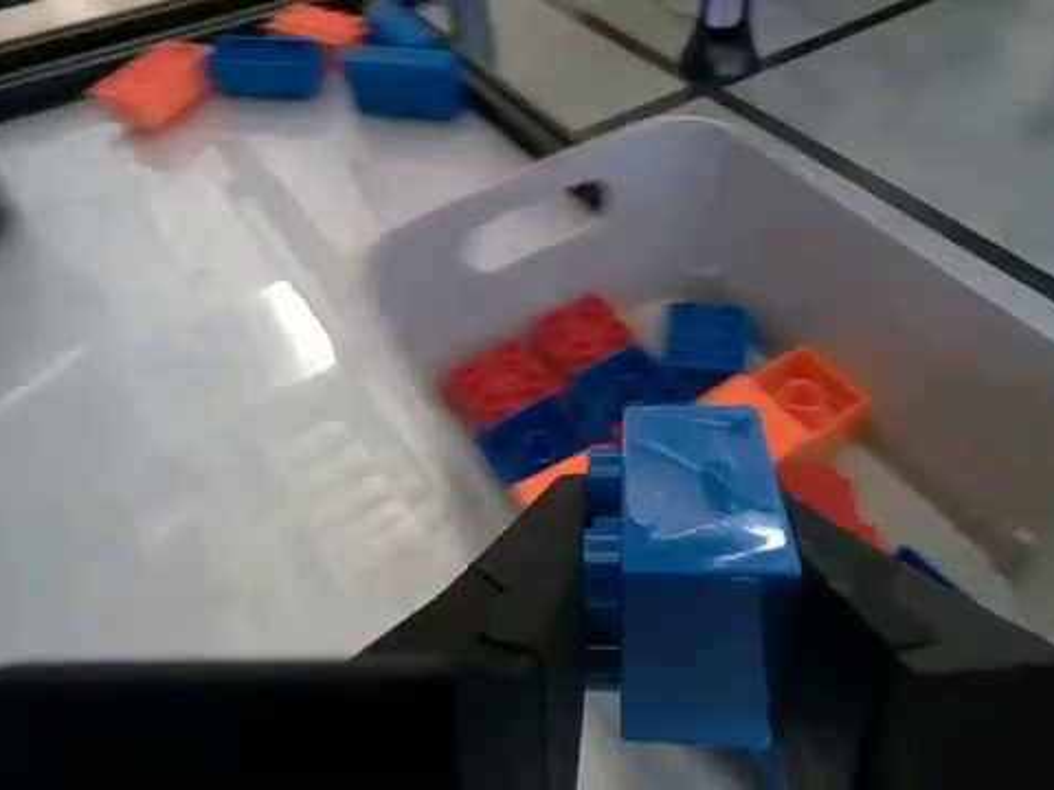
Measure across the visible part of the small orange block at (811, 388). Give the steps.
Actual span ≈ 3.4 cm
Endpoints: (784, 355), (848, 434)
Span in the image = √((848 − 784)² + (434 − 355)²) = 102 px
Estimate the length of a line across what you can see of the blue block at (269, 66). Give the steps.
Actual span ≈ 6.9 cm
Endpoints: (207, 66), (323, 66)
Span in the image = 323 − 207 = 116 px
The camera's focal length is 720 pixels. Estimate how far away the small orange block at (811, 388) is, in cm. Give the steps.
Depth = focal length × actual span ÷ span in the image = 720 × 3.4 ÷ 102 = 24.0 cm
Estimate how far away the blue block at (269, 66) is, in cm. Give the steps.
Depth = focal length × actual span ÷ span in the image = 720 × 6.9 ÷ 116 = 42.8 cm
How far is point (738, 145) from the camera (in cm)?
24.1
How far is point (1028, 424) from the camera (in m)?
0.192
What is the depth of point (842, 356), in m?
0.240
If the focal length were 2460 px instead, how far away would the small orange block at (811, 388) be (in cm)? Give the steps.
Depth = focal length × actual span ÷ span in the image = 2460 × 3.4 ÷ 102 = 82.0 cm
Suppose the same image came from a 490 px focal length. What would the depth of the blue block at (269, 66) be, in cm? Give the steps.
Depth = focal length × actual span ÷ span in the image = 490 × 6.9 ÷ 116 = 29.1 cm
